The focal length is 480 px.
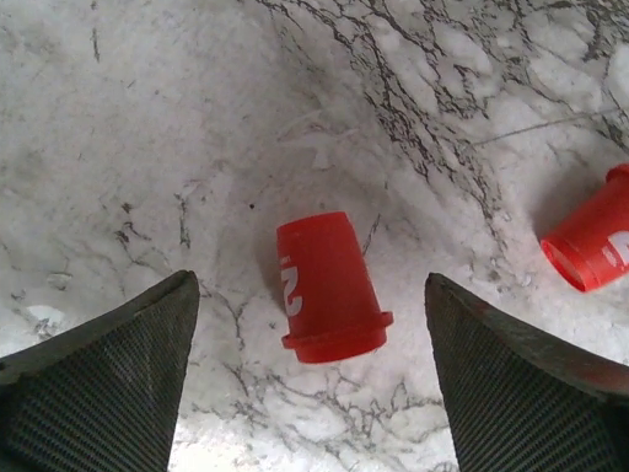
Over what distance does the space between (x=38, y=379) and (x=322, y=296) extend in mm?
86

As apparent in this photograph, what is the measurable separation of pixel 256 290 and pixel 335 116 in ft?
0.223

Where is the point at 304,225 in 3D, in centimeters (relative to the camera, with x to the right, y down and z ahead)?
(-0.3, -0.3, 15.0)

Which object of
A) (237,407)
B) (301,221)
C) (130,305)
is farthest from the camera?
(237,407)

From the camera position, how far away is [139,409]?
4.06 inches

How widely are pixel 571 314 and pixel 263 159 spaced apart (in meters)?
0.133

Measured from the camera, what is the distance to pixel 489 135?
7.01 inches

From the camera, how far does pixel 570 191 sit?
0.603ft

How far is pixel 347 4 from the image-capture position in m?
0.168

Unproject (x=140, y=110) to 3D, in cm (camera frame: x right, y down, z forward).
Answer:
(-5.9, -4.3, 16.2)

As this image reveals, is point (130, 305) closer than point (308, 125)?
Yes

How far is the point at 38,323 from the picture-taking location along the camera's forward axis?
162 mm

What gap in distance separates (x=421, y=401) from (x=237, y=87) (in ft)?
0.436

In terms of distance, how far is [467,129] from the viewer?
177 millimetres

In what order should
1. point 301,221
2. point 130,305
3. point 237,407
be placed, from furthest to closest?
1. point 237,407
2. point 301,221
3. point 130,305

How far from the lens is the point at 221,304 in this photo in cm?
17.0

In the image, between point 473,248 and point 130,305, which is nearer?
point 130,305

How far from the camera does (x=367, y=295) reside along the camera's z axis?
0.149 meters

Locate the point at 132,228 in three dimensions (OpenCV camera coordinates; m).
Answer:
(-0.062, -0.003, 0.164)

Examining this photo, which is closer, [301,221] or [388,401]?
[301,221]

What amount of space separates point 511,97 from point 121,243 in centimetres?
15.1

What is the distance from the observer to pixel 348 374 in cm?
17.8
